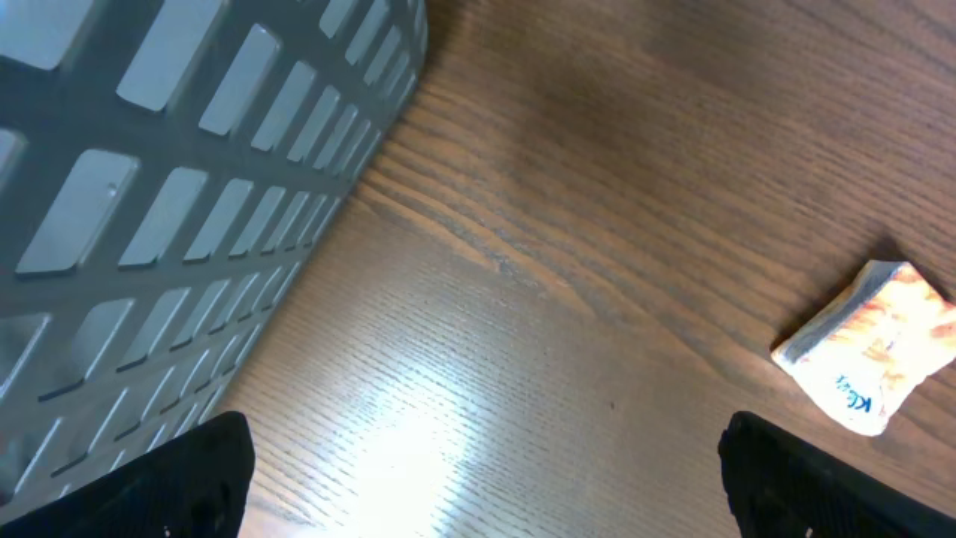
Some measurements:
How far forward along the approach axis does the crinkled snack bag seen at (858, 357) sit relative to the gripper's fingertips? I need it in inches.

4.7 in more.

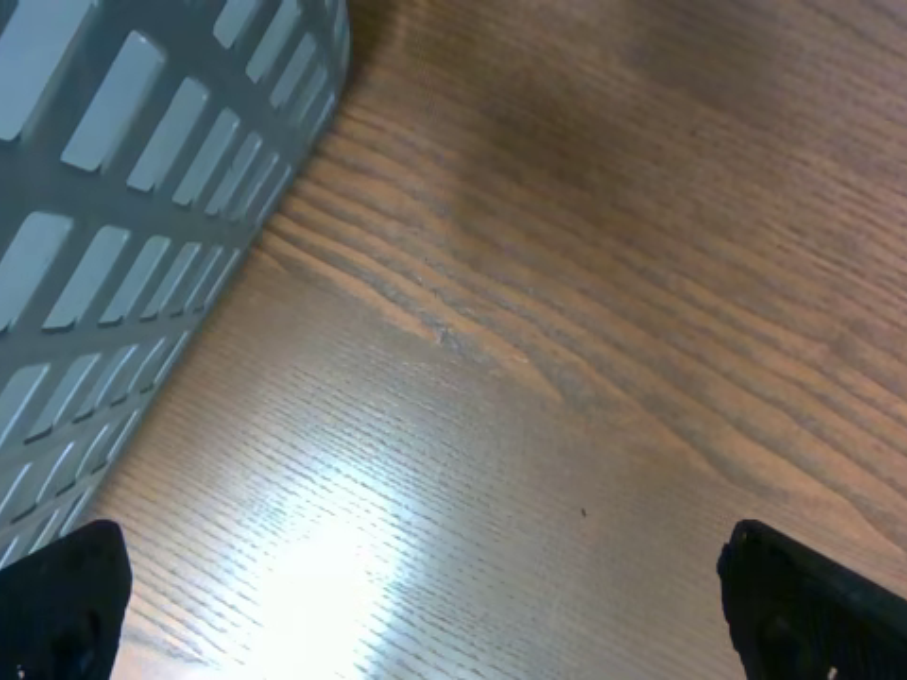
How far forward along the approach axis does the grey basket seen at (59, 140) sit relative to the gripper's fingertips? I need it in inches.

1.4 in more.

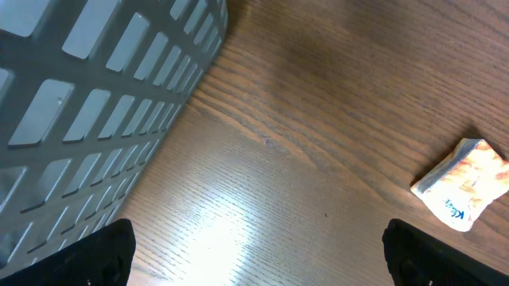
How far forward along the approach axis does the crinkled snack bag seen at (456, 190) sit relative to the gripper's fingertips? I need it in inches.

4.7 in more.

